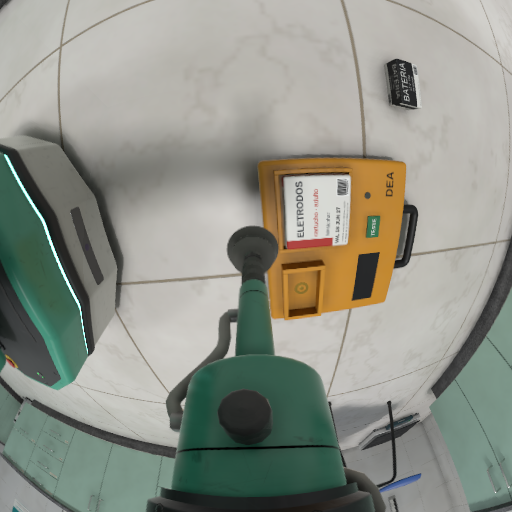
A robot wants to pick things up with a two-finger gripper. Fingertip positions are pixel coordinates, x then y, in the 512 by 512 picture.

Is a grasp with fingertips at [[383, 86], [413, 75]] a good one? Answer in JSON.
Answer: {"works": true}

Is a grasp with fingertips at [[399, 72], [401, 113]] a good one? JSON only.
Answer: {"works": false, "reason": "finger_hits_object"}

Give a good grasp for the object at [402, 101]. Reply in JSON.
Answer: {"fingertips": [[384, 98], [417, 111]]}

